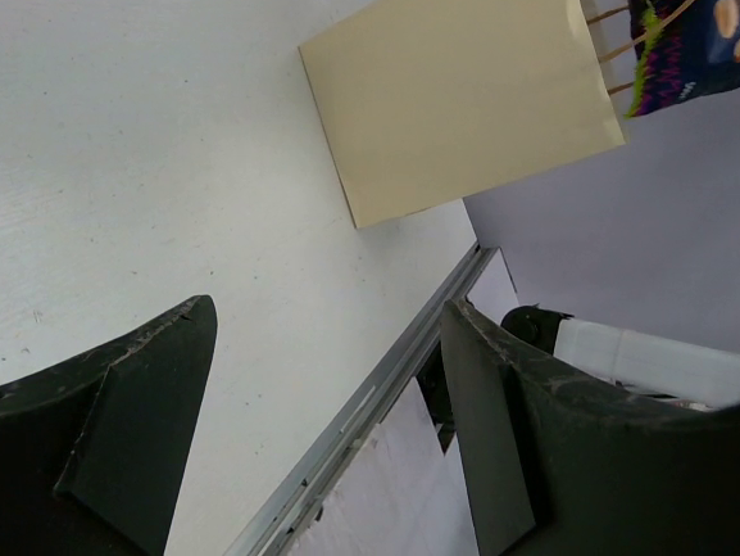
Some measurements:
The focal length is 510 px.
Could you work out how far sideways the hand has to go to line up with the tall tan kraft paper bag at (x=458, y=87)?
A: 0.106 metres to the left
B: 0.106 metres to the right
B: 0.106 metres to the right
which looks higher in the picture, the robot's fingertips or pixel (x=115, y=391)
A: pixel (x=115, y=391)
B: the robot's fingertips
B: the robot's fingertips
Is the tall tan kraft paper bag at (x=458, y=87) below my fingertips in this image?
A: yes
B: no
B: no
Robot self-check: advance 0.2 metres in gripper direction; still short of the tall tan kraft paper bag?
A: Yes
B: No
A: Yes
